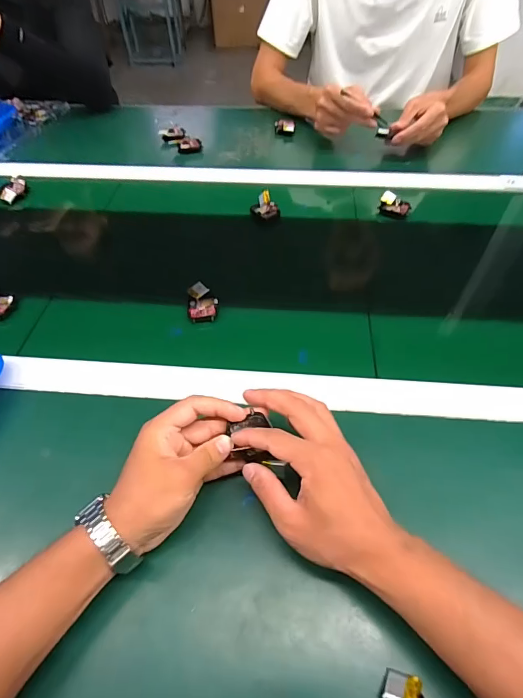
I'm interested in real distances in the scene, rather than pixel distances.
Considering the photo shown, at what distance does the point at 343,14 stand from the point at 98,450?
90.0 cm

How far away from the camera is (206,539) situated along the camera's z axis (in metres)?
0.325

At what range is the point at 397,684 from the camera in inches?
10.42

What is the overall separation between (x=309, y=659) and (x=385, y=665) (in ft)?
0.176

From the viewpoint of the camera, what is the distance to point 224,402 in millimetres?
320

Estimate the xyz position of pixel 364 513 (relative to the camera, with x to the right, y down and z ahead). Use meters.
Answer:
(0.071, 0.113, 0.273)

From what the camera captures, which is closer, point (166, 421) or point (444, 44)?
point (166, 421)

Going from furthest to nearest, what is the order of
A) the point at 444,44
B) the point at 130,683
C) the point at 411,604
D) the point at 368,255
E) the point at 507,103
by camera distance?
the point at 507,103 → the point at 368,255 → the point at 444,44 → the point at 130,683 → the point at 411,604

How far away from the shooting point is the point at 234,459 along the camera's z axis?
33.8 centimetres

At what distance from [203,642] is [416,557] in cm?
16.8

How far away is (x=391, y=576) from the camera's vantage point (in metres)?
0.257

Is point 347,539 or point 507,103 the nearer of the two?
point 347,539

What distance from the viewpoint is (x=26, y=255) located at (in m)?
1.038

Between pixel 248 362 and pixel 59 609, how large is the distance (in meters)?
0.310

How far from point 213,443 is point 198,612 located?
0.125 m

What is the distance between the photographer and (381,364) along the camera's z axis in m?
0.991

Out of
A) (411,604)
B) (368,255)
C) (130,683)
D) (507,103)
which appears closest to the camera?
(411,604)

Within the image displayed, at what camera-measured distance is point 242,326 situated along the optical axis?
1.639 ft

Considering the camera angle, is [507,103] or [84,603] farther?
[507,103]

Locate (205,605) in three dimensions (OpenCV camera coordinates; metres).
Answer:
(-0.043, 0.196, 0.302)

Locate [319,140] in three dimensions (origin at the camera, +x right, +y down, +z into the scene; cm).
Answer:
(11.8, -42.3, 79.9)

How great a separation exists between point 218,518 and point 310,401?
12.6 centimetres

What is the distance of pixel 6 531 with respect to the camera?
0.336 metres
